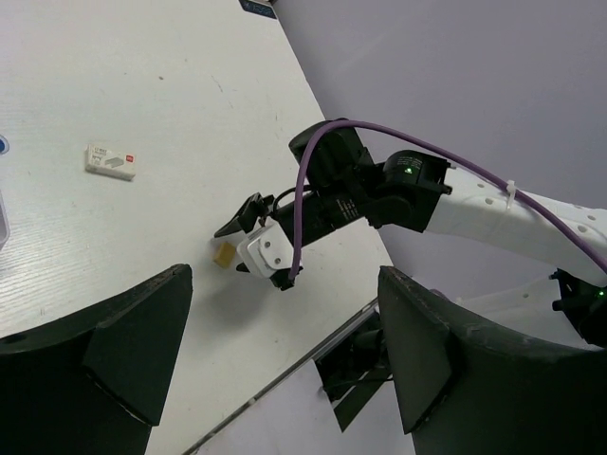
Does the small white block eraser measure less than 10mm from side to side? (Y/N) N.
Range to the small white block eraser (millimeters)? 446mm.
